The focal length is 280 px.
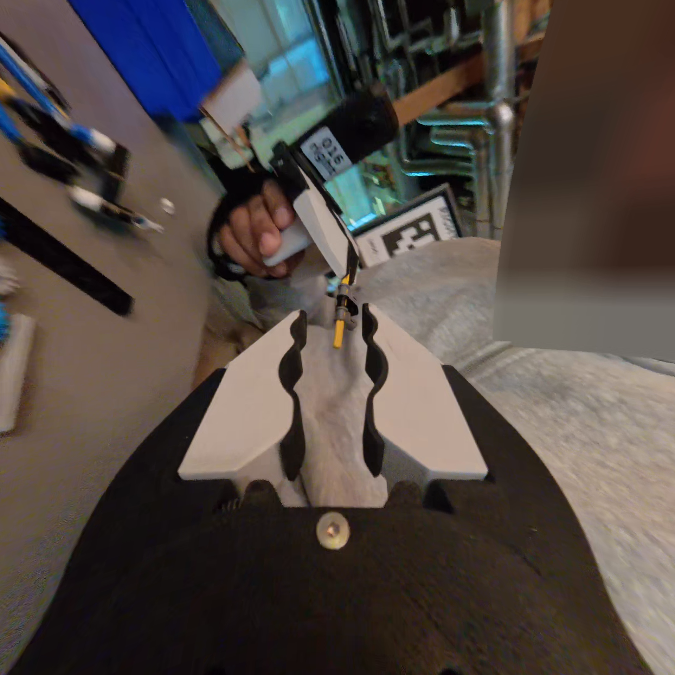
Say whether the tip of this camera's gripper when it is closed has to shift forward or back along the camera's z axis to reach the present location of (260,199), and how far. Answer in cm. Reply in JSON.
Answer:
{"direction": "forward", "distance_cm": 7.8}

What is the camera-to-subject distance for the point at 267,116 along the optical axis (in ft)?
15.897

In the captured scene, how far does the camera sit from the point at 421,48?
2759 millimetres

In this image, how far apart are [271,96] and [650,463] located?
651.9cm

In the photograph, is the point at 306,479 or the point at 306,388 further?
the point at 306,388

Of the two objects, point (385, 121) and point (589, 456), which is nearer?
point (589, 456)

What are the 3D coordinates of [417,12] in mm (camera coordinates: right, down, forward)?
(824, -3365, 2929)

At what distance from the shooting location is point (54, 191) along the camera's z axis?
0.137 meters

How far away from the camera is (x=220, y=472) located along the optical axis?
2.49 inches

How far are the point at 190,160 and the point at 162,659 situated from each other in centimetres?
53.2

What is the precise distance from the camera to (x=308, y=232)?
7.36 inches

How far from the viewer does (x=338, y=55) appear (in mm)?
4421

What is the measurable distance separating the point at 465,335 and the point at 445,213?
26.12 inches

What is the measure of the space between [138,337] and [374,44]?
514.1 centimetres

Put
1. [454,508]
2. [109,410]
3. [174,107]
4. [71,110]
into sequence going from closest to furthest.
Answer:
[454,508] → [109,410] → [71,110] → [174,107]

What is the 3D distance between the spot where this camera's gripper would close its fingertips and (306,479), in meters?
0.106

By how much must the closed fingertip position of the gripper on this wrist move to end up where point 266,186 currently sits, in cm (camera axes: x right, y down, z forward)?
(-5.5, -10.2, 6.5)

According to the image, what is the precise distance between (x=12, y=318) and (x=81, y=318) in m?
0.024

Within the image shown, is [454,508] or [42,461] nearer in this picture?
[454,508]

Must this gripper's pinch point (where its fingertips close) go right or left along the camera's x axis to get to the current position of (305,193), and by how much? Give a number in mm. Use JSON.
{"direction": "left", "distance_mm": 20}

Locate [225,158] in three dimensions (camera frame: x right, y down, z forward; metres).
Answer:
(-1.797, -2.878, 4.559)

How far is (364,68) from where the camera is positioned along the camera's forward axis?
158.07 inches

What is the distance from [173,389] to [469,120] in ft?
10.189

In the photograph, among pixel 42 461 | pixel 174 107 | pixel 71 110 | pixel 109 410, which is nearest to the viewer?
pixel 42 461

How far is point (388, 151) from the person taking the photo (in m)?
3.813

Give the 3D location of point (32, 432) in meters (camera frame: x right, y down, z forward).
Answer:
(-0.088, 0.027, 0.082)

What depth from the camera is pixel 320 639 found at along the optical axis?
39 millimetres
